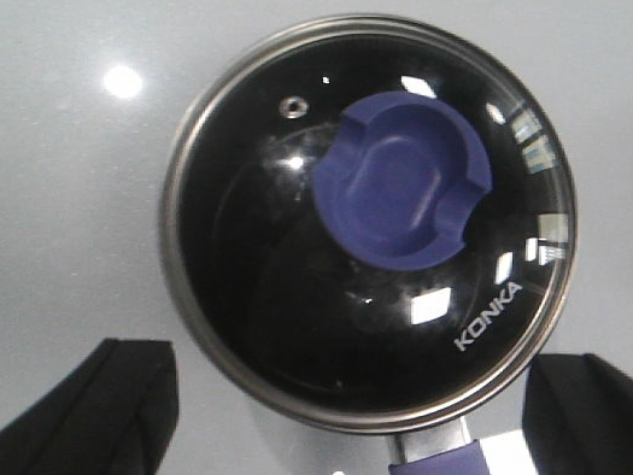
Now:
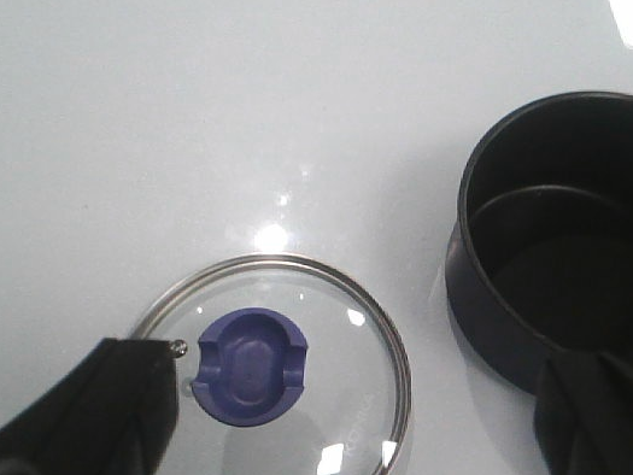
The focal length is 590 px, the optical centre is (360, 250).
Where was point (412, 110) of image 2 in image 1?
[139, 13]
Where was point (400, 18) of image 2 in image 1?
out of view
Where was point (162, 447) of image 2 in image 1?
on the gripper
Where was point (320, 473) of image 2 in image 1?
out of view
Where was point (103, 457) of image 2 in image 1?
on the gripper
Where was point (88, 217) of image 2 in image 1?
out of view
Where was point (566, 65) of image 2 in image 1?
out of view
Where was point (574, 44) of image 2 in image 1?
out of view
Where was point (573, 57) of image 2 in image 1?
out of view
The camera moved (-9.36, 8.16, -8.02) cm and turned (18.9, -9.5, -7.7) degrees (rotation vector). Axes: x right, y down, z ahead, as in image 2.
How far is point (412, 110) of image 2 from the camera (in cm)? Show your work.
Match in image 1: (139, 13)
Lens distortion: small
With the camera's turn undone = (139, 13) rotated by (-18.9, 9.5, 7.7) degrees = (275, 206)
Disparity in x = 275 - 412 = -137 px
Pixels from centre = 275 - 360 = -85 px
Depth = (focal length * move right - pixels from centre * move ahead) / disparity = (590 * (-9.36) - (-85) * (-8.02)) / (-137) = (-5522.4 - 681.7) / (-137) = -6204.1 / (-137) = 45.3 cm
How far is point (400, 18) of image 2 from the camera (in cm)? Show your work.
Match in image 1: out of view, so can't triangulate
Depth by eye ~ 49.9 cm
